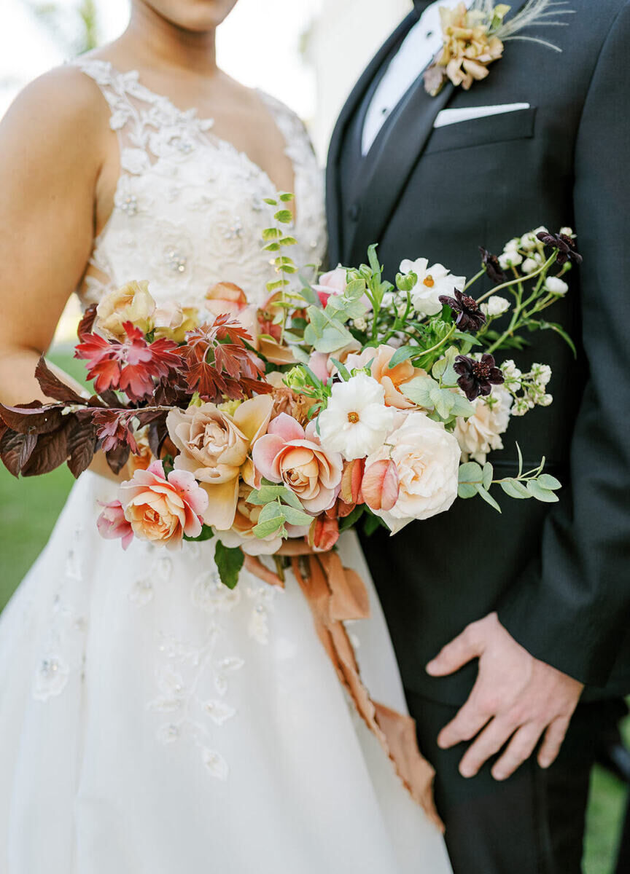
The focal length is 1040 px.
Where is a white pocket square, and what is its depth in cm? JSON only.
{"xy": [474, 113], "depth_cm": 101.8}
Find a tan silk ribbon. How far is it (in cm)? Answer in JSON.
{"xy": [329, 620], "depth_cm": 100.1}
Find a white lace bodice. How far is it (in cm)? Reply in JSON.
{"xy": [192, 198], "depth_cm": 104.3}
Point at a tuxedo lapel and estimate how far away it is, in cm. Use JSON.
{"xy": [345, 121], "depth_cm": 116.3}
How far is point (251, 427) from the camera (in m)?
0.833
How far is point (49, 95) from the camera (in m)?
0.986
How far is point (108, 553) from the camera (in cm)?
105.1
